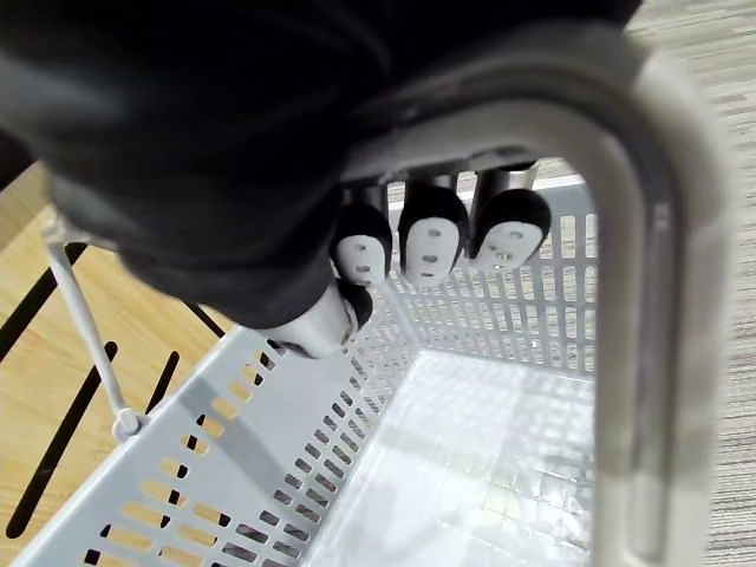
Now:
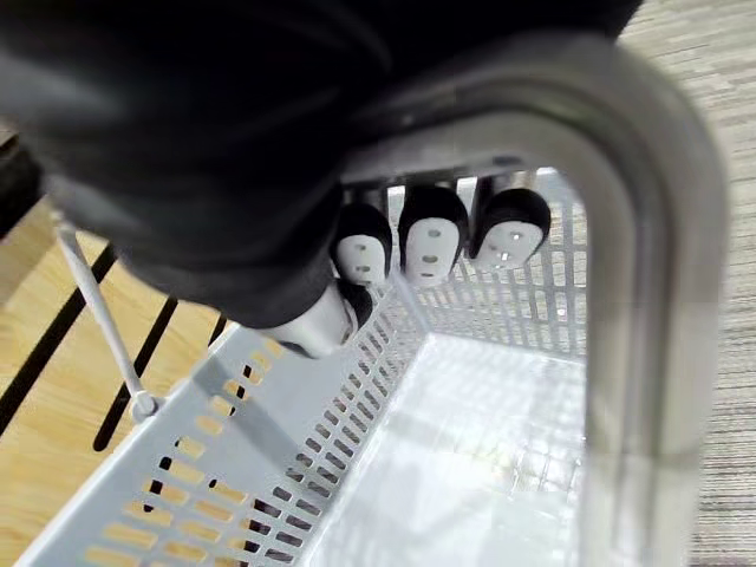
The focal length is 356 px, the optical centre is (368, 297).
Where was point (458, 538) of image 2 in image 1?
out of view
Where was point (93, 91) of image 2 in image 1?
on the gripper
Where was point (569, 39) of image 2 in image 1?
on the gripper
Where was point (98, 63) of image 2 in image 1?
on the gripper
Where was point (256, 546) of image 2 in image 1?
out of view
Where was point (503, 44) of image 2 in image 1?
on the gripper
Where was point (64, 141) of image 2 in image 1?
on the gripper
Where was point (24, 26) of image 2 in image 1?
on the gripper
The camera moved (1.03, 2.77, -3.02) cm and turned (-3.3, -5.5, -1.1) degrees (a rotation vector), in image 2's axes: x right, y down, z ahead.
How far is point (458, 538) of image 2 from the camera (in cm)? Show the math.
In image 1: out of view, so can't triangulate
Estimated depth ≈ 27.7 cm
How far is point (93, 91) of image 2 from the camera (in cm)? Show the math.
In image 1: it moves with the camera, so can't triangulate
Estimated depth ≈ 4.2 cm
